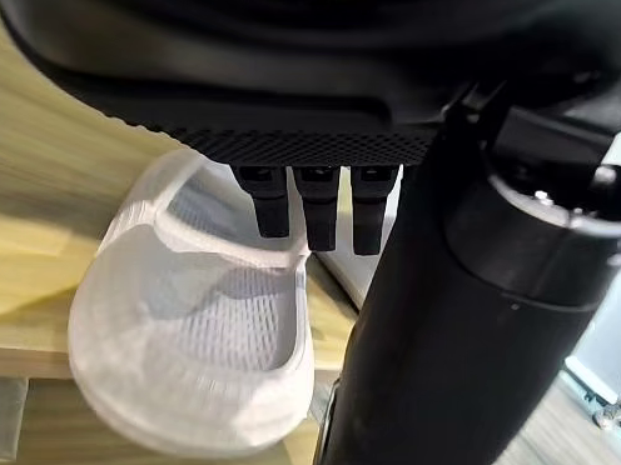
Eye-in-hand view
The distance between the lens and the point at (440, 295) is 5.8 cm.
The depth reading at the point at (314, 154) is 8.0 cm.
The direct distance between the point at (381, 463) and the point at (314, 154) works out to 6.7 cm.
